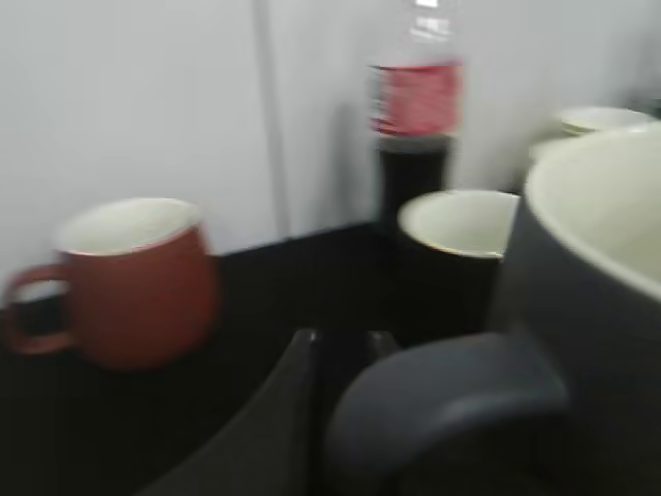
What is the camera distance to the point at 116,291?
27.8cm

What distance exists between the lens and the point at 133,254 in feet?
0.90

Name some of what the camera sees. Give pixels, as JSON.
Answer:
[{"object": "handle", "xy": [445, 402]}]

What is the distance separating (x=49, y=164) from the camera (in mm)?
353

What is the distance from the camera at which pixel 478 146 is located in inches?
18.93

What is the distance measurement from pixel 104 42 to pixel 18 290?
0.17 metres

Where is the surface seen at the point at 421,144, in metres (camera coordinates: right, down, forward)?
(0.061, -0.058, 0.338)

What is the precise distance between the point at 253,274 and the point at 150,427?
14.8cm

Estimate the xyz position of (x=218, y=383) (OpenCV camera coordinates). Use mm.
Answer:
(-63, 86, 286)

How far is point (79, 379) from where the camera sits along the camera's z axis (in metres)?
0.30

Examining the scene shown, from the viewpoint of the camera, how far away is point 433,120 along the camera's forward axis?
1.084 feet

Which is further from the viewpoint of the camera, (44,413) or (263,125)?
(263,125)

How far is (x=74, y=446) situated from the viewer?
254mm

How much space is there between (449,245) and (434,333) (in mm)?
58

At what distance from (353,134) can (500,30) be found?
0.16 metres

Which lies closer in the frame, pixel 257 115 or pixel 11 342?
pixel 11 342

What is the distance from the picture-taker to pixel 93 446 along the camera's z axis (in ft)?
0.83
